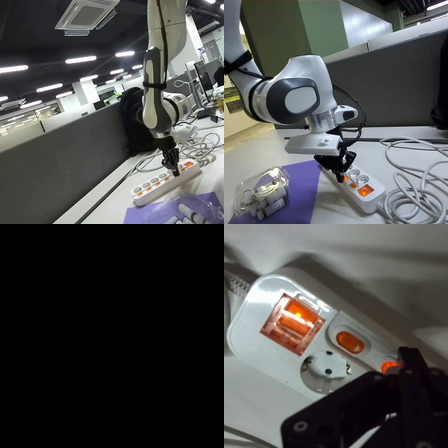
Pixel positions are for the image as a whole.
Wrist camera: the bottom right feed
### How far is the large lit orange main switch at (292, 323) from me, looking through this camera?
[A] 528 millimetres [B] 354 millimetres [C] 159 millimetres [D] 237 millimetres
[C] 159 millimetres

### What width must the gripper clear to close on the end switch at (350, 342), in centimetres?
1.2 centimetres

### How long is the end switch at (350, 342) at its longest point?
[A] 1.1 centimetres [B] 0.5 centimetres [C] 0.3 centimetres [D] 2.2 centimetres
[D] 2.2 centimetres

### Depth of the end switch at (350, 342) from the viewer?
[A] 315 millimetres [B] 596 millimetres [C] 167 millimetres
[C] 167 millimetres

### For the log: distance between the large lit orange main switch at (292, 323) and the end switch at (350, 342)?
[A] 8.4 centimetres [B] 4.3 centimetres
[B] 4.3 centimetres

